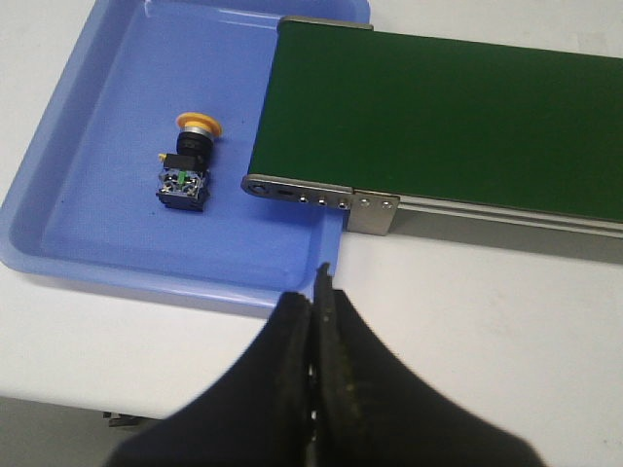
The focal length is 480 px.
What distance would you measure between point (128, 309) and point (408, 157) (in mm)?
239

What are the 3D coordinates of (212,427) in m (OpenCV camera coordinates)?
(-0.013, 0.028, 0.063)

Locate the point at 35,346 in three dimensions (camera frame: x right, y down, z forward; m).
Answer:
(-0.202, 0.098, 0.351)

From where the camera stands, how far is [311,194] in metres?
0.340

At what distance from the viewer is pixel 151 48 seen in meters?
0.474

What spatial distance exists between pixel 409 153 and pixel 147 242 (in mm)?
219

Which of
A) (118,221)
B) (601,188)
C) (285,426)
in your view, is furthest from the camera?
(118,221)

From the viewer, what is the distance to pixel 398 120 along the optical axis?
36.1 centimetres

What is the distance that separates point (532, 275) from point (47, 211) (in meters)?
0.394

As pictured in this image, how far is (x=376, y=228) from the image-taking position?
0.381 metres

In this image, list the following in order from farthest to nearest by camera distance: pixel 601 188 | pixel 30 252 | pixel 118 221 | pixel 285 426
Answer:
pixel 118 221 → pixel 30 252 → pixel 601 188 → pixel 285 426

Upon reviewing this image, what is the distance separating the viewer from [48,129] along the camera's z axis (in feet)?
1.314

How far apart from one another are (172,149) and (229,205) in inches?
3.04

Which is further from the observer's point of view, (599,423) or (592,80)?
(592,80)

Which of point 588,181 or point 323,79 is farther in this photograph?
point 323,79

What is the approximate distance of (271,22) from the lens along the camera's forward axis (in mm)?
489

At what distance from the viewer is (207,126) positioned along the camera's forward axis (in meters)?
0.406

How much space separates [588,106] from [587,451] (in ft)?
0.812

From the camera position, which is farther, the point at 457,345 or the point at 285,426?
the point at 457,345

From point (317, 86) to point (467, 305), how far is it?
0.678 feet

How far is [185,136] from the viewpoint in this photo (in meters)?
0.394

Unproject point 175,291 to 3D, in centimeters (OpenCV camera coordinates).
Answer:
(-9.9, 5.8, 34.7)

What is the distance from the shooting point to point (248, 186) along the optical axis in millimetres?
346
